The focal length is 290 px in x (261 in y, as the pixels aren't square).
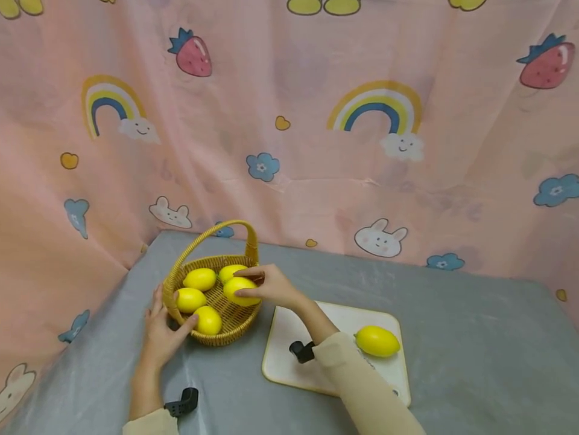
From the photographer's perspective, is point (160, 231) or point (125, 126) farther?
point (160, 231)

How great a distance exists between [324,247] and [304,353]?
355 millimetres

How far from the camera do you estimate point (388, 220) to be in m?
0.743

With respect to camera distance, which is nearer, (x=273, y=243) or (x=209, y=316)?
(x=209, y=316)

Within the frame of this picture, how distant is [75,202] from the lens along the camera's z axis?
483mm

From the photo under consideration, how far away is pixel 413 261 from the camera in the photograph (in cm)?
78.6

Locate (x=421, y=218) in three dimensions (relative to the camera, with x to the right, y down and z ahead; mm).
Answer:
(313, 2, 727)

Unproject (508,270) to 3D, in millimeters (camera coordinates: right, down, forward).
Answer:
(515, 138, 745)

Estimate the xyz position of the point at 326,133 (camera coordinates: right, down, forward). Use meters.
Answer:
(0.080, -0.200, 0.642)

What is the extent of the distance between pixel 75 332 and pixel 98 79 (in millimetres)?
557

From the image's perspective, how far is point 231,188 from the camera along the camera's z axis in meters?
0.718

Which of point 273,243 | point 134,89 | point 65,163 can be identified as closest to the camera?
point 65,163

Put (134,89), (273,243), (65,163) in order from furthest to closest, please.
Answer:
1. (273,243)
2. (134,89)
3. (65,163)

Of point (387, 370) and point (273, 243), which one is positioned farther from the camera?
point (273, 243)

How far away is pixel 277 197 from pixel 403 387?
0.488 metres

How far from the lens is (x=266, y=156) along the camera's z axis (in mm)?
652

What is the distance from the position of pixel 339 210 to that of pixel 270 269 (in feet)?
0.961

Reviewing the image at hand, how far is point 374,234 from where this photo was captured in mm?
766

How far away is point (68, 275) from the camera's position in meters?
0.475

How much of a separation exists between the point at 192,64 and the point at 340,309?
0.639 metres

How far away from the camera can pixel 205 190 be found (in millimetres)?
727

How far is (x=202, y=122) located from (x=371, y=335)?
23.38 inches

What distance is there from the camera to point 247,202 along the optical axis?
740 millimetres
